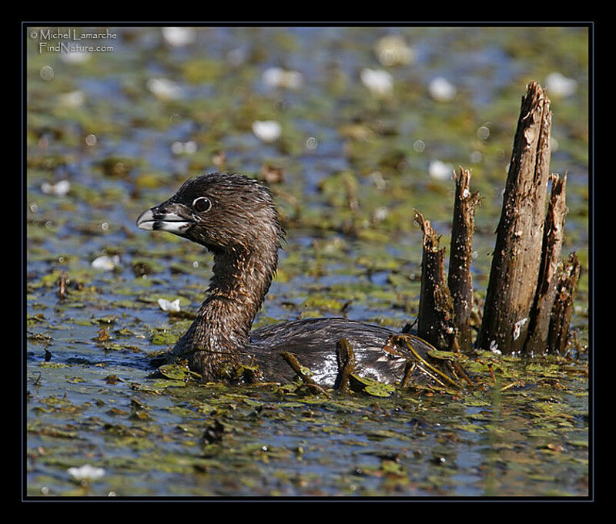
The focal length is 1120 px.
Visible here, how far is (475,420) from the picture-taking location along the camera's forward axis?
7.40 meters

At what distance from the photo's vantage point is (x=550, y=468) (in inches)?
262

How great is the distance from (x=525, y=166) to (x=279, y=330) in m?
2.19

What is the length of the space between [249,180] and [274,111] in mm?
7244

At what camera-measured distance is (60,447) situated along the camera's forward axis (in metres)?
6.49

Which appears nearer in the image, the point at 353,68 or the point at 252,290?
the point at 252,290

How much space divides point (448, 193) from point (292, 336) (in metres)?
5.65

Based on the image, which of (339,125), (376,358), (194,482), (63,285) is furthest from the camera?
(339,125)

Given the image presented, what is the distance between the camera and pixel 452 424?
7.29m

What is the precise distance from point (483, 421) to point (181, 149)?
24.4 feet

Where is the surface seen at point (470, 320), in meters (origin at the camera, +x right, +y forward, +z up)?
(1.34, 9.16, -0.48)

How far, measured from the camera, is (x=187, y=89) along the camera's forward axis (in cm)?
1609

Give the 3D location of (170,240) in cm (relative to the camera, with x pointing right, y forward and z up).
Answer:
(-143, 1163, 22)

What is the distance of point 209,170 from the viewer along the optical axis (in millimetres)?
13227

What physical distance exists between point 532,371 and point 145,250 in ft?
14.4

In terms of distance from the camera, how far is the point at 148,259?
1093 centimetres

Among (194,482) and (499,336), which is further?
(499,336)

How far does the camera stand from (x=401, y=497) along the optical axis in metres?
6.14

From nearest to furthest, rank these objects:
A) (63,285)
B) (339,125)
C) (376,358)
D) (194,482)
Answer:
(194,482)
(376,358)
(63,285)
(339,125)

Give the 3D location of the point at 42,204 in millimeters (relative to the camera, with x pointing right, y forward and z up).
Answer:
(-2878, 12117, 622)

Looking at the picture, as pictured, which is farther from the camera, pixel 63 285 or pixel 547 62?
pixel 547 62

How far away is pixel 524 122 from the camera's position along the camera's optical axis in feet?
26.8

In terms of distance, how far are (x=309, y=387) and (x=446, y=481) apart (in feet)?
4.94
